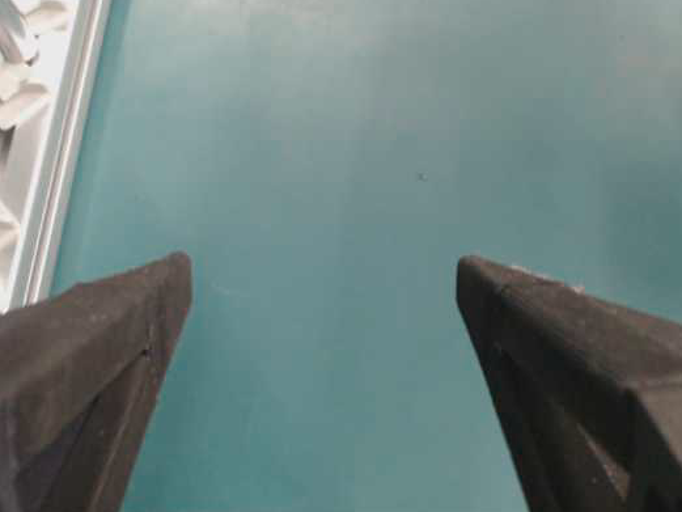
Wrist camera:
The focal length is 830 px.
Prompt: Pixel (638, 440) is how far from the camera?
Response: ~99 mm.

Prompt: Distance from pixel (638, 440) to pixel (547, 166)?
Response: ~200 mm.

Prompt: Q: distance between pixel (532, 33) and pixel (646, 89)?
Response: ~45 mm.

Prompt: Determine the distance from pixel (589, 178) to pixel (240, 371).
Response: ~134 mm.

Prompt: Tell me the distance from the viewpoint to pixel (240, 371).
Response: ~262 mm.

